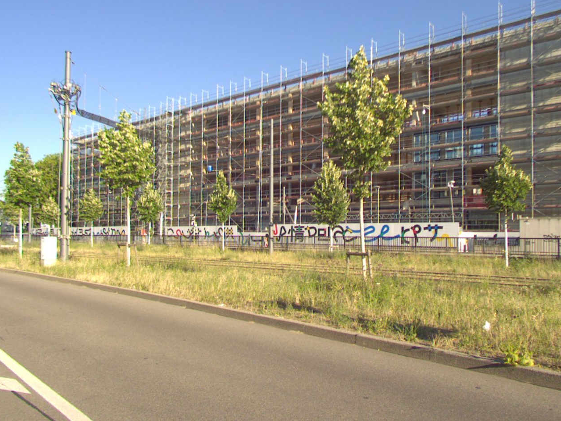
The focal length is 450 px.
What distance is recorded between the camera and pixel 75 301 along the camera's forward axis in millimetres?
9610

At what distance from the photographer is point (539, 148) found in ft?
132

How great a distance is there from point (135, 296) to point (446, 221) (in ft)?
130

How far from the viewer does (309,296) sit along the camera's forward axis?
9460mm

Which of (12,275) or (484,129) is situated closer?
(12,275)

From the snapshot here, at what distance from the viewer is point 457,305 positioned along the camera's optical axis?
8859 millimetres

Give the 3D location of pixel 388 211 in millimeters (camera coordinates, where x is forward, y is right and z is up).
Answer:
(48149, 11583, -139)

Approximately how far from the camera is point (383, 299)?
8556mm

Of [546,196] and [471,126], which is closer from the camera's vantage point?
[546,196]

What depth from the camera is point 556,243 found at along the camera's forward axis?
33.7 m

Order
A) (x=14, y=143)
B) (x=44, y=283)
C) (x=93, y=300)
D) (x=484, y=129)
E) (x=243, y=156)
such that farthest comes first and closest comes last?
(x=243, y=156) → (x=484, y=129) → (x=14, y=143) → (x=44, y=283) → (x=93, y=300)

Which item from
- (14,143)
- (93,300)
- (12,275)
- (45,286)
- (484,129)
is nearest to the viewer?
(93,300)

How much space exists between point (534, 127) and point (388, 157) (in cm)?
3577

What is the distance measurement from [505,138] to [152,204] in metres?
32.2

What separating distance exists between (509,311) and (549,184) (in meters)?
35.1

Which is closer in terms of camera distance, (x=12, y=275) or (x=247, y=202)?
(x=12, y=275)

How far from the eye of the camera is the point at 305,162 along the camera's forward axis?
54.4 m

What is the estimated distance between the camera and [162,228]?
72.1 meters

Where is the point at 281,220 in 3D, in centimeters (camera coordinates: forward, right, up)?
(5692, 9, -131)

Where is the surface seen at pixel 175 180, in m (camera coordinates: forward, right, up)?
(67.76, -16.09, 4.46)

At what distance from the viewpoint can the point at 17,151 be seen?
23.4m

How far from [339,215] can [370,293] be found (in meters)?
19.6

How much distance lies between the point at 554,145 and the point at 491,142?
4.83m
